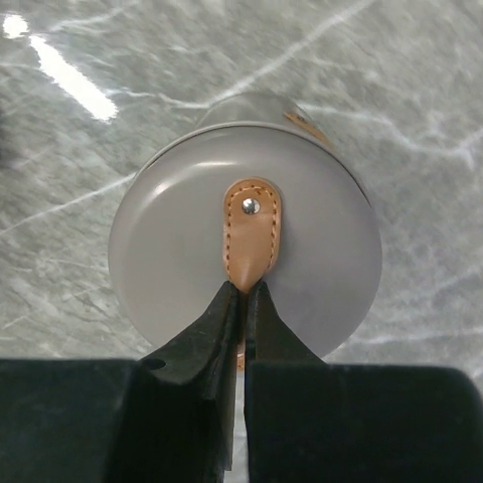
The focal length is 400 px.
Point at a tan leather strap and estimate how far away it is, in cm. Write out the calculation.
Position in the image: (253, 200)
Opposite edges: (252, 177), (252, 287)
Span in the image = 287 − 177 = 110 px
Actual span ≈ 3.7 cm
Distance from the camera = focal length × actual span / span in the image = 400 × 3.7 / 110 = 13.5 cm
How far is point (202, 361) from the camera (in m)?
0.08
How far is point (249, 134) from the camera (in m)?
0.13
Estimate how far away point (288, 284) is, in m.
0.14
